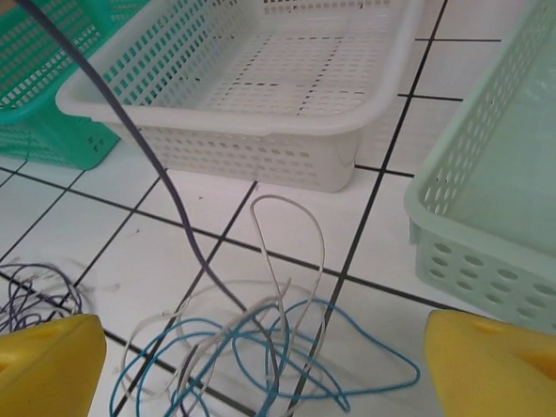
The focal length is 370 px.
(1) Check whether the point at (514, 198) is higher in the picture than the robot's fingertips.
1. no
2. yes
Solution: 2
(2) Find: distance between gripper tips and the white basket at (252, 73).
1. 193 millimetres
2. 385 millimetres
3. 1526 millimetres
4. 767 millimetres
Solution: 2
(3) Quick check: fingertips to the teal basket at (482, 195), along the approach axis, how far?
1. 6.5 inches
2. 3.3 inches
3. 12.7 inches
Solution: 1
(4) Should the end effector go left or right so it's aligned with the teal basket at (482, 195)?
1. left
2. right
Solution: 2
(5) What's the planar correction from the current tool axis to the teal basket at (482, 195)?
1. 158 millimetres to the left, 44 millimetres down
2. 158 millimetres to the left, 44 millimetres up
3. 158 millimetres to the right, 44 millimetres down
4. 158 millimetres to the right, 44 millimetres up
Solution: 3
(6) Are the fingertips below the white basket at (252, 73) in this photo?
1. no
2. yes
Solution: 2
